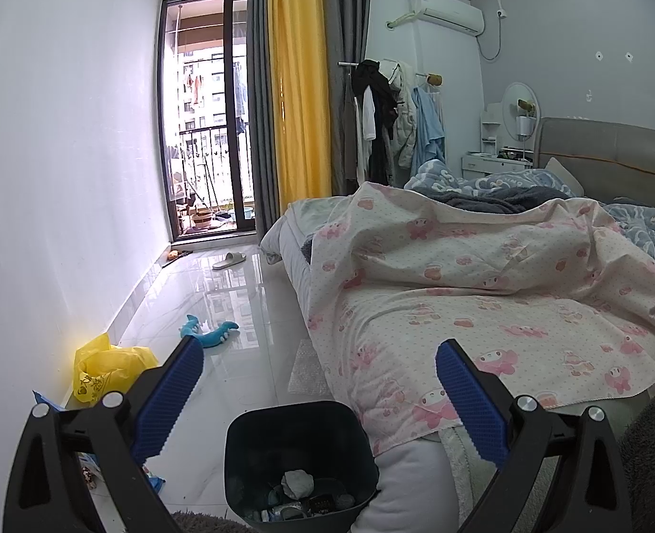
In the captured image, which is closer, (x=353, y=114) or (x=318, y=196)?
(x=353, y=114)

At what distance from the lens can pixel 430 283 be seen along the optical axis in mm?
502

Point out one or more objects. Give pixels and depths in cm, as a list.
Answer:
- slipper (230,260): 189.4 cm
- balcony door (208,113): 265.0 cm
- pink-patterned sheet (486,294): 48.0 cm
- blue shark toy (214,340): 107.0 cm
- crumpled yellow plastic bag (101,370): 67.1 cm
- dark trash bin (244,446): 43.9 cm

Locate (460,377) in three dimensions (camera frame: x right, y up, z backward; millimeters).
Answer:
(51, -43, -99)

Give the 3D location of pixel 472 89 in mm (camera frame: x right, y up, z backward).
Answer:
(1453, 1726, -2244)

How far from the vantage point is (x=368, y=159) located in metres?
1.949

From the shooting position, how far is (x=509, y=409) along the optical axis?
7.3 centimetres

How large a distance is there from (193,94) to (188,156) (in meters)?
0.716

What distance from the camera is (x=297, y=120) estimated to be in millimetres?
1883

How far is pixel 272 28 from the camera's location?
1548 millimetres

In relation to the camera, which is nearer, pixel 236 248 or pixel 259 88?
pixel 259 88

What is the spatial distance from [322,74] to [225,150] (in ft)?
4.924

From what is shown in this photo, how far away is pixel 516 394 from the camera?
9.90 inches

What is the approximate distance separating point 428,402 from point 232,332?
1022 millimetres

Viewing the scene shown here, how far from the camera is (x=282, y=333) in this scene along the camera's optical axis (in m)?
1.157

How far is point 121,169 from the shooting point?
1255 mm

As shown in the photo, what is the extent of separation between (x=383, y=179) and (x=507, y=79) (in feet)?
5.553

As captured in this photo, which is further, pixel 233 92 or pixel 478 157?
pixel 478 157
